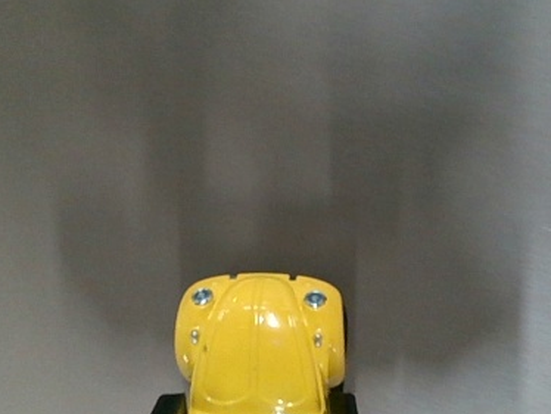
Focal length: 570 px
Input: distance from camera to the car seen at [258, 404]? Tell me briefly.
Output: The depth is 13.3 cm.
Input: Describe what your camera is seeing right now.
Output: A shiny yellow toy car, shaped like a Beetle, is partly visible at the bottom of the view. The rest of the view is a plain grey surface with soft, blurry darker patches.
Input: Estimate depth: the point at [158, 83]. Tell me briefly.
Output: The depth is 17.0 cm.
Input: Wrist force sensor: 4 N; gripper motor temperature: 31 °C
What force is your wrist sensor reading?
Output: My wrist force sensor reads 4 N.
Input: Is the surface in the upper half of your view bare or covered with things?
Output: It is bare, with only shadows and faint reflections on it.
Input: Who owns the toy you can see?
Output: I can't tell that from the photo.
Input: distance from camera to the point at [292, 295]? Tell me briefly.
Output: It's 14.2 cm away.
